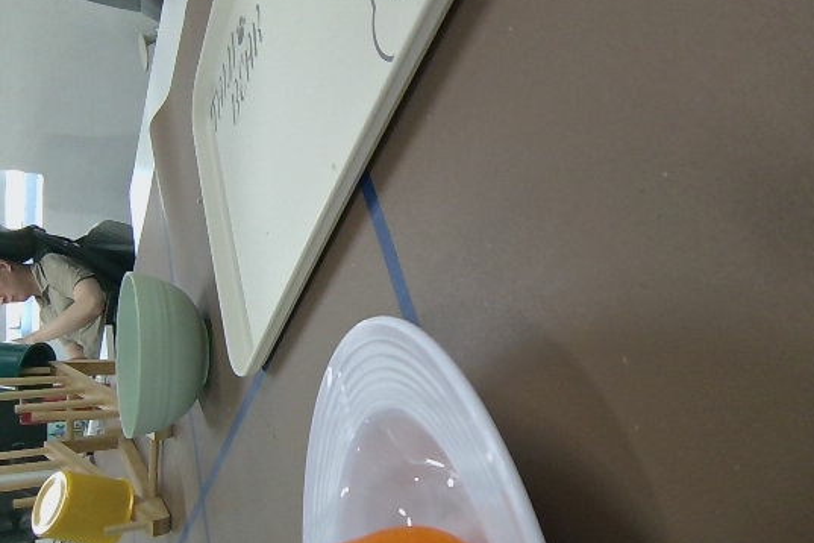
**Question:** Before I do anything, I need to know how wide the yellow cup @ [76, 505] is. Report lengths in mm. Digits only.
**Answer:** 63

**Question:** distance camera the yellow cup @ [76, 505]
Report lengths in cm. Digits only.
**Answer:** 67.8

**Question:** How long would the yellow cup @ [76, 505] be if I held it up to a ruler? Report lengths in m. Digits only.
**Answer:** 0.092

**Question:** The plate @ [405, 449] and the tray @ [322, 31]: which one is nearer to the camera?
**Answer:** plate

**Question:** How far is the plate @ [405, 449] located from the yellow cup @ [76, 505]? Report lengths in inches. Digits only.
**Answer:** 23.4

